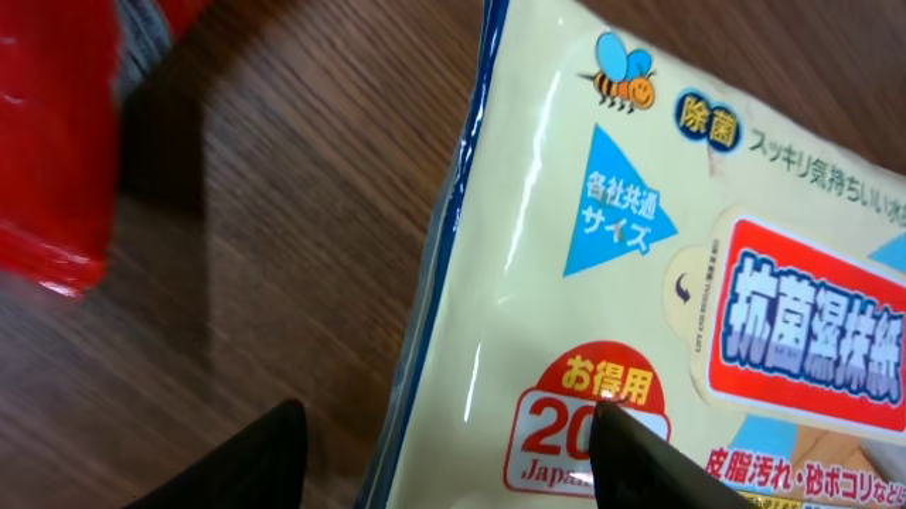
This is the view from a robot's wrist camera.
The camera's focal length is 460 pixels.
### Is the packet near (666, 260) located at the right of the gripper, in this picture? Reply YES or NO.
YES

### How far up or down in the gripper frame must the TCP shift to be aligned with the packet near (666, 260)?
In gripper coordinates, the vertical delta from the gripper's pointing axis to the packet near (666, 260) is 2.6 centimetres up.

### In the approach direction, what's the distance between the fingertips and the packet near (666, 260)?
The packet near (666, 260) lies ahead of the gripper tips, along the gripper axis, by 2.3 centimetres.

